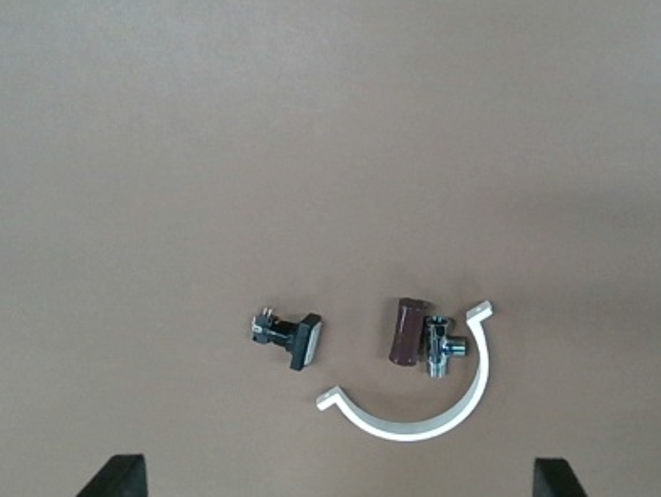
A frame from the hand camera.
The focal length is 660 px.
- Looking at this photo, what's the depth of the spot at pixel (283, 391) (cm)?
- 68.0 centimetres
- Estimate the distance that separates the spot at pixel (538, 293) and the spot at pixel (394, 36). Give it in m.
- 0.279 metres
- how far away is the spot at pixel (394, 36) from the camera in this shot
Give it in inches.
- 23.2 inches
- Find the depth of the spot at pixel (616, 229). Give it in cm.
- 60.5 centimetres
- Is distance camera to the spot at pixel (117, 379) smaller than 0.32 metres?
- nope
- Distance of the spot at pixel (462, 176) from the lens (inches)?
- 24.1 inches
